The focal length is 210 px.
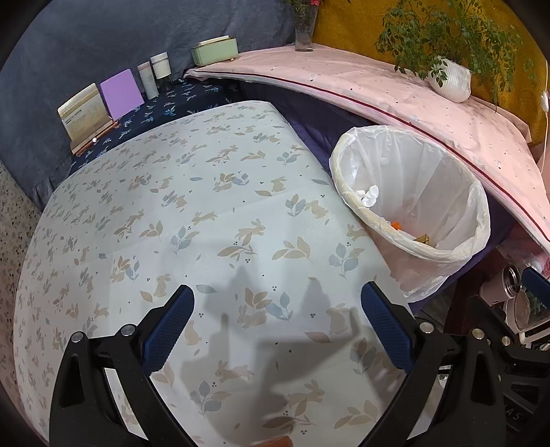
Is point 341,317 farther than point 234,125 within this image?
No

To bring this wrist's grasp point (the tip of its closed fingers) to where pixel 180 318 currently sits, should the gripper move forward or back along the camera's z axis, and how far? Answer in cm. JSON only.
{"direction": "back", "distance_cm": 4.0}

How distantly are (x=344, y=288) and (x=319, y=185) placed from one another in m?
0.120

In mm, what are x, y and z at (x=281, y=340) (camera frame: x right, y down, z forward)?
(4, 89, 144)

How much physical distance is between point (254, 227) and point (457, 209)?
0.322 meters

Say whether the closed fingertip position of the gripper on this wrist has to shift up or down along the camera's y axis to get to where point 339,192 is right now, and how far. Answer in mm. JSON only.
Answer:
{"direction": "up", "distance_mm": 69}

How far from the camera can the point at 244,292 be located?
0.171 m

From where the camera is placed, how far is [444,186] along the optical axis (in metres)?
0.280

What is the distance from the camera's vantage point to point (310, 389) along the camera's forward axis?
0.118 m

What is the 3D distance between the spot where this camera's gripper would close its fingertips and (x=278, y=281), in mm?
46

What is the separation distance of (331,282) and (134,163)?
1.253ft

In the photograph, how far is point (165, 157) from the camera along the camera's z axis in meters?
0.311

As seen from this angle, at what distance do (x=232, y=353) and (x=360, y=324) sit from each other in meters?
0.102

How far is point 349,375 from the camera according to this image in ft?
0.395

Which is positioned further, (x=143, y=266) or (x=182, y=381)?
(x=143, y=266)

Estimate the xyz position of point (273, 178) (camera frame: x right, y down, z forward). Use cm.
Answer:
(-0.3, -5.3, 24.9)

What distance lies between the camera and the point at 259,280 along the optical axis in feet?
0.579

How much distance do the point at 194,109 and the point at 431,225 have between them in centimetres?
78.2

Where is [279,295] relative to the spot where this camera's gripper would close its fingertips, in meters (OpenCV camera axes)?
(0.004, 0.024, 0.036)

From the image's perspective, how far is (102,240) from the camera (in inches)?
8.55

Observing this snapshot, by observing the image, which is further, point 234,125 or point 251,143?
point 234,125

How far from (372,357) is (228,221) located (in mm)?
185

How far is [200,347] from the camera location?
0.468 ft

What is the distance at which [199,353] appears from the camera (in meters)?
0.140

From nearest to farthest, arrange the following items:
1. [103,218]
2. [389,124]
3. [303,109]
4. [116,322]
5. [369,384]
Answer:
[369,384], [116,322], [103,218], [389,124], [303,109]

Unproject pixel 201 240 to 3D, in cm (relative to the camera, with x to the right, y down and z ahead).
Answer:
(-7.5, 1.7, 20.5)

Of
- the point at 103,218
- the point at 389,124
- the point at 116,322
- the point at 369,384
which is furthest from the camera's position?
the point at 389,124
